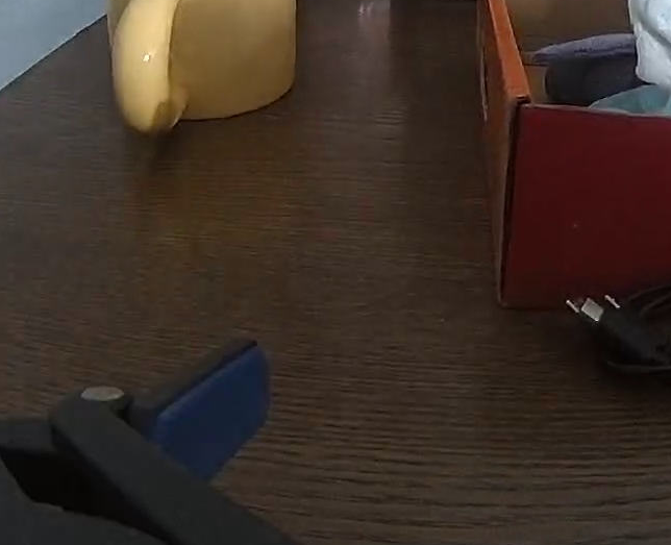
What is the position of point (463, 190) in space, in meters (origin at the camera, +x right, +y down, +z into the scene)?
(0.051, -0.033, 0.306)

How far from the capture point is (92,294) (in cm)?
25.6

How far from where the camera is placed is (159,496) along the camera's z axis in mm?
79

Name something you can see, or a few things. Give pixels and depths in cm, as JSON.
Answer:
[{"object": "brown desk", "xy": [369, 190], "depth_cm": 30.8}, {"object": "yellow mug", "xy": [202, 23], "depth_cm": 33.1}]

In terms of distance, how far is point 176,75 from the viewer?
0.343 m

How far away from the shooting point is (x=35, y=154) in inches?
13.36

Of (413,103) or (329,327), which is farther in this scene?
(413,103)

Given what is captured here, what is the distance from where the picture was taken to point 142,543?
0.069 metres

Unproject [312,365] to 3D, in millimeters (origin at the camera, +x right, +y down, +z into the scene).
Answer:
(-7, 27, 227)

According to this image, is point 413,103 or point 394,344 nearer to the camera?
point 394,344

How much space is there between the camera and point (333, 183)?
0.313 m

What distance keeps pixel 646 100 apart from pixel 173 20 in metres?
0.204

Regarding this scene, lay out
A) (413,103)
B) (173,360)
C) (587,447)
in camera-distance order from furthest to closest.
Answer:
(413,103) > (173,360) > (587,447)

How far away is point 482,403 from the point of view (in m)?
0.211

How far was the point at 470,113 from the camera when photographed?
366 mm

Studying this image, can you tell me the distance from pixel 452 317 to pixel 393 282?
25 millimetres

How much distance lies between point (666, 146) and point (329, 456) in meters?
0.123

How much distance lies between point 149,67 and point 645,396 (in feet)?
0.713
